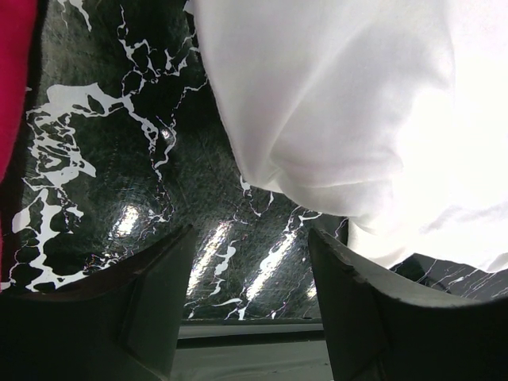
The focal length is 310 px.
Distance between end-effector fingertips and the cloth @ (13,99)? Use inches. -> approx. 4.1in
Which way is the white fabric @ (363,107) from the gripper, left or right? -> right
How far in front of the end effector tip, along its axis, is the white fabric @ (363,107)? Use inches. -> approx. 1.3in
